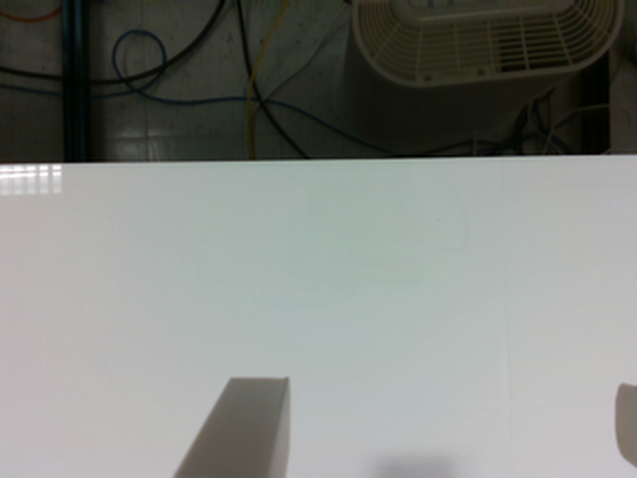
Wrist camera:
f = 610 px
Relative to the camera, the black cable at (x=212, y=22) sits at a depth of 135.4 cm.
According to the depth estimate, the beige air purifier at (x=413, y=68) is 91.5 cm from the camera.
